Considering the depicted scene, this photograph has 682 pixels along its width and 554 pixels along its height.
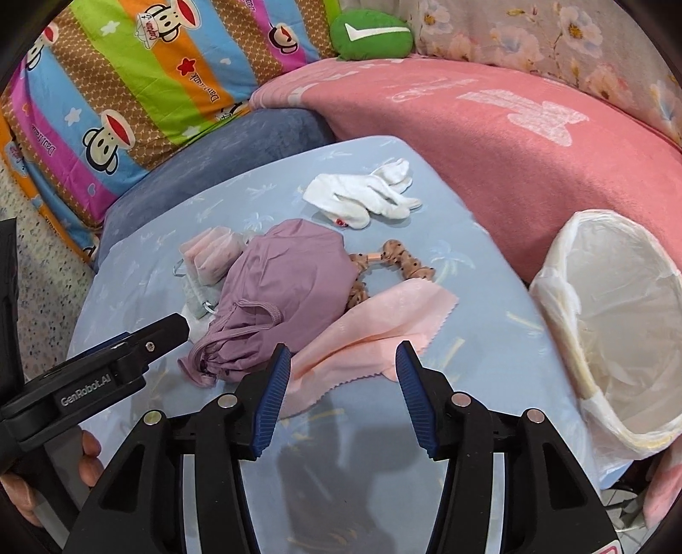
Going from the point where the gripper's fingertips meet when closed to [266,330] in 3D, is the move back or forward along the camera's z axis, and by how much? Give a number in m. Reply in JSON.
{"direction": "forward", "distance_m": 0.030}

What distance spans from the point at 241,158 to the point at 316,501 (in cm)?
66.9

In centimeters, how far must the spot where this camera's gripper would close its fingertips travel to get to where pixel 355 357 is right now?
2.8

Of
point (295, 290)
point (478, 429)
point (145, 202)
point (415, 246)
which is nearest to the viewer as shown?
point (478, 429)

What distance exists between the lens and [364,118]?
0.46 m

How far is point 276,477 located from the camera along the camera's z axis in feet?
0.44

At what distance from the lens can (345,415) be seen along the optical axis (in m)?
0.15

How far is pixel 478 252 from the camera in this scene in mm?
205

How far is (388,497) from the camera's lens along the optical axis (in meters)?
0.12

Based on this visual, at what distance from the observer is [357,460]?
13.4 centimetres

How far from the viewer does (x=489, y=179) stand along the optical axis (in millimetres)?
318

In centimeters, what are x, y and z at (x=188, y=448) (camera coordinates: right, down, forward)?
(-4.9, 5.1, 6.1)

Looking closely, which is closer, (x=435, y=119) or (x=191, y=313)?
(x=191, y=313)

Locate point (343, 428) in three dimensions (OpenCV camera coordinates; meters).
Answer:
(0.000, 0.088, 0.147)

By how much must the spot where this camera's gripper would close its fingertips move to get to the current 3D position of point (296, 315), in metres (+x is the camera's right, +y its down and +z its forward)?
(-0.029, -0.019, 0.025)

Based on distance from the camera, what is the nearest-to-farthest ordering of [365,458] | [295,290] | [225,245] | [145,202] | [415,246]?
[365,458] < [295,290] < [225,245] < [415,246] < [145,202]

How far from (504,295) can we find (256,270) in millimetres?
185

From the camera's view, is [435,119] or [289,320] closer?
[289,320]

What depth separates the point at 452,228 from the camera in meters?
0.23

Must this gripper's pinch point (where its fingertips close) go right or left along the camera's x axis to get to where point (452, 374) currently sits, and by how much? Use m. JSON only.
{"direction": "right", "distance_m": 0.069}

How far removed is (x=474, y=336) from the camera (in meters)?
0.16

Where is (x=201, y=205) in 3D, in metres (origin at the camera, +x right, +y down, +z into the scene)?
(-0.228, -0.132, 0.370)

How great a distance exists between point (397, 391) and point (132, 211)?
2.288ft

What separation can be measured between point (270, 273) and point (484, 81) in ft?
2.17

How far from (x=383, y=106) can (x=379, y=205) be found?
29.1 cm

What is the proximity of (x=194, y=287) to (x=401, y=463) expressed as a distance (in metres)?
0.22

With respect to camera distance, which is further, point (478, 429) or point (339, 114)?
point (339, 114)
